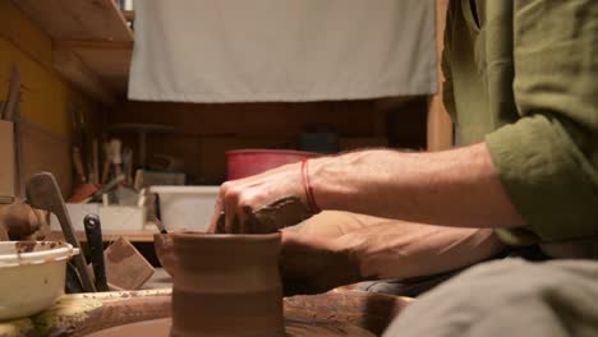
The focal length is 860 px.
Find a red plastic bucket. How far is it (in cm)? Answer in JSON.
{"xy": [261, 161], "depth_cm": 188.9}
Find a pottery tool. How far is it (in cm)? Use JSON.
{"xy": [56, 206], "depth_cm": 127.0}
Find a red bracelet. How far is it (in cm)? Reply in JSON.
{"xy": [308, 188], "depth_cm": 107.0}
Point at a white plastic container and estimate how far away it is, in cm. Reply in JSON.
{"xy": [105, 217], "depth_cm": 191.2}
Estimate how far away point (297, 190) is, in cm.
107.1
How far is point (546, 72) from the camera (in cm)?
99.4
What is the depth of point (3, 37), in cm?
158.5
